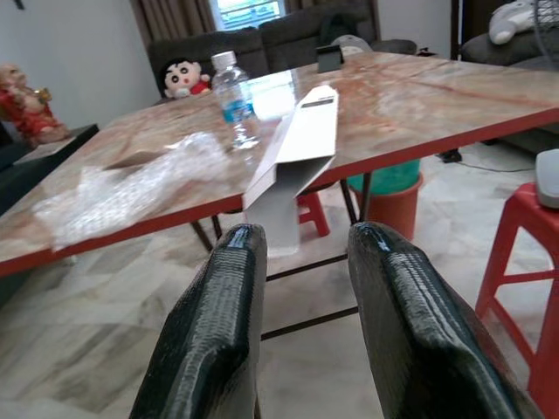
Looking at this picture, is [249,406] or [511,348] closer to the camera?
[249,406]

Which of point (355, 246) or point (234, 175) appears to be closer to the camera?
point (355, 246)

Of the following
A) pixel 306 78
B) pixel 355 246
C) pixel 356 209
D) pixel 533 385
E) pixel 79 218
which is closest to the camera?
pixel 355 246

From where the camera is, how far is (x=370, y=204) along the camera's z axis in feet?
4.341

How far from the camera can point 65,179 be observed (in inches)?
25.39

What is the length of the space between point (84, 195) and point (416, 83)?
594 mm

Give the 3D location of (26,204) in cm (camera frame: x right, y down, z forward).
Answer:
(-40.9, -0.5, 56.4)

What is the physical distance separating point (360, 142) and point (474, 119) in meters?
0.145

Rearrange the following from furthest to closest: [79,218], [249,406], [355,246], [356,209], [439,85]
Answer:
[356,209], [439,85], [79,218], [355,246], [249,406]

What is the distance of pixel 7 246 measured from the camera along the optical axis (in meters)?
0.432

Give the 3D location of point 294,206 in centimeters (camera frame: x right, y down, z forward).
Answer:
(1.2, -0.1, 36.7)

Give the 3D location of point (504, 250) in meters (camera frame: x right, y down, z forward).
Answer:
(0.544, 0.105, 0.869)

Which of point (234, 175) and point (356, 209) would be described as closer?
point (234, 175)

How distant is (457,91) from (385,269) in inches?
23.39

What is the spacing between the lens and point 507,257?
88.5 cm

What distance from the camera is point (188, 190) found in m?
0.443

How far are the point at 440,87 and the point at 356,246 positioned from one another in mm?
611

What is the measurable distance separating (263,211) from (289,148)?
7.8cm

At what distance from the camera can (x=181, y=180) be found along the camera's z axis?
0.434 meters

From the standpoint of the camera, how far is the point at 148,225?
0.402 metres

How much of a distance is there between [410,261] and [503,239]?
3.082 ft

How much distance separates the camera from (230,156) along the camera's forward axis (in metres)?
0.532

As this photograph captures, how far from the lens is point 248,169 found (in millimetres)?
469
